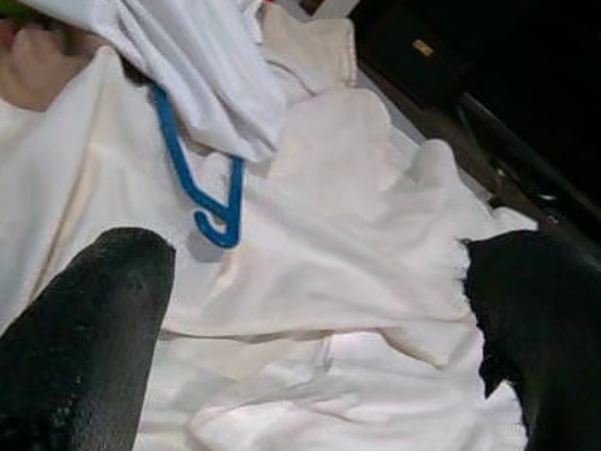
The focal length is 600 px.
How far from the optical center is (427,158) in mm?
565

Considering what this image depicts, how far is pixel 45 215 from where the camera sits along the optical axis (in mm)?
236

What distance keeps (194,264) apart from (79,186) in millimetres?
59

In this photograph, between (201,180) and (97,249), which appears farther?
(201,180)

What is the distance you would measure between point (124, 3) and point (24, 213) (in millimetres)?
147

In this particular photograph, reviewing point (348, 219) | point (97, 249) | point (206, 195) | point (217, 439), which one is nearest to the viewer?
point (97, 249)

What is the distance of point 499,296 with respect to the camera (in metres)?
0.098

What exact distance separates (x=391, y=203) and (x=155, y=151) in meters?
0.228

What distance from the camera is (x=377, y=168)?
491 millimetres

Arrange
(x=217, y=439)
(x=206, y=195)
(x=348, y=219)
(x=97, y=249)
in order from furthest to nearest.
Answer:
(x=348, y=219), (x=206, y=195), (x=217, y=439), (x=97, y=249)

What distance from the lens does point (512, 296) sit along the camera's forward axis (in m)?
0.094

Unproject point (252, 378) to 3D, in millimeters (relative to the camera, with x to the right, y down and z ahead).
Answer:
(-19, 59, 236)

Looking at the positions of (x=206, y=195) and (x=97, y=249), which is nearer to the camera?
(x=97, y=249)

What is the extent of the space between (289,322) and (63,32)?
0.667 ft

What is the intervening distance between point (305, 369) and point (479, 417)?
10.6 cm

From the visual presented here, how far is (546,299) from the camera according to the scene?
0.280ft

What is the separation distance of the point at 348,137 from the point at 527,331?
39.8 cm

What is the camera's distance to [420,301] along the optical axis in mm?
381

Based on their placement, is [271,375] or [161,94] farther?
[161,94]

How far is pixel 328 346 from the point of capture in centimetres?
27.5

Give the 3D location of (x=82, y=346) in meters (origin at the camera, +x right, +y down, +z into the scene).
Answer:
(-0.025, 0.014, 0.067)

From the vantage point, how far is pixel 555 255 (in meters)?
0.089

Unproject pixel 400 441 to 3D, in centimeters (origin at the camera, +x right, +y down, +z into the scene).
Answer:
(4.0, 8.7, 24.9)
